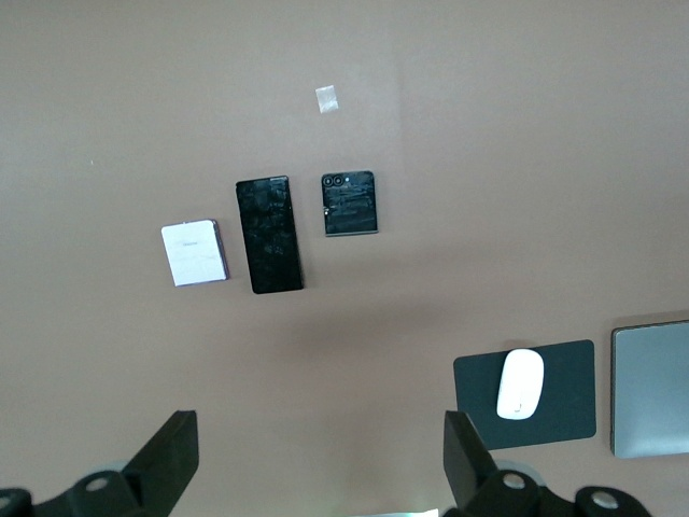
- For this image, determine the depth of the white mouse at x=520, y=385. Answer in cm.
= 60.8
- How far back from the lens is the shut grey laptop at x=651, y=388? Answer in cm.
= 61.9
- Between the long slim black slab at x=269, y=235 and the surface at x=150, y=122, what's the distance? Answer in cm.
= 21.5
